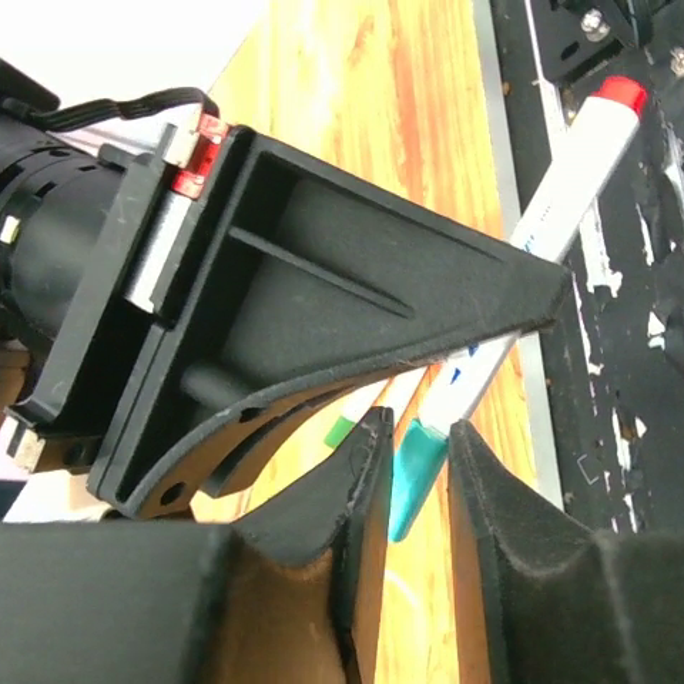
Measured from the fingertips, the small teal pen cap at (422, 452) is 7 mm away.
